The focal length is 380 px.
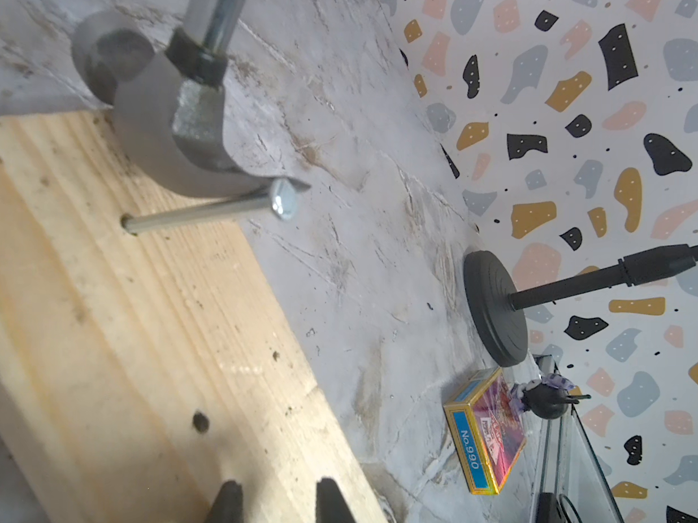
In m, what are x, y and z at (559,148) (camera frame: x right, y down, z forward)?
(0.238, -0.122, 0.511)

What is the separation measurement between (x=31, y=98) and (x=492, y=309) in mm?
381

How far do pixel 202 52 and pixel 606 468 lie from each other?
2.356 feet

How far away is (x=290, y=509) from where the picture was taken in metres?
0.105

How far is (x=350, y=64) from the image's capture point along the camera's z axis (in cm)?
34.6

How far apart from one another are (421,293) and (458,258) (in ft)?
0.356

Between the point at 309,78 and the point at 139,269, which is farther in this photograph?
the point at 309,78

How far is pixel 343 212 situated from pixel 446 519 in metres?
0.193

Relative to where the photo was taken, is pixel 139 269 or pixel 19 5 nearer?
pixel 139 269

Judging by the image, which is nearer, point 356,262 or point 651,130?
point 356,262

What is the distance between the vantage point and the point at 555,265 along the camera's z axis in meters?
0.547

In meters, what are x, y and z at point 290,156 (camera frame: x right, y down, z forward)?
(-0.038, -0.059, 0.232)

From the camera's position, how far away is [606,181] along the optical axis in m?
0.504

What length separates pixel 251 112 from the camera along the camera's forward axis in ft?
0.704

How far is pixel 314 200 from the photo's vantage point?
0.780ft

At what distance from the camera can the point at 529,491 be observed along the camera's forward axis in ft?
1.212

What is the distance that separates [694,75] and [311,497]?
536 millimetres

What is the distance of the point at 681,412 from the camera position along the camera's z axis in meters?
0.543

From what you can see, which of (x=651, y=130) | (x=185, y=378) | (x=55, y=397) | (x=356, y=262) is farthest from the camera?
(x=651, y=130)

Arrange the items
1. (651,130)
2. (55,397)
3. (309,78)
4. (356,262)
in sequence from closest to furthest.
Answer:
(55,397)
(356,262)
(309,78)
(651,130)

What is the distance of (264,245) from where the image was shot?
0.189m

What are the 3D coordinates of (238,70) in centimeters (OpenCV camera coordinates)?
(-6.5, -10.3, 21.7)

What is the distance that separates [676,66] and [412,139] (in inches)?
10.47
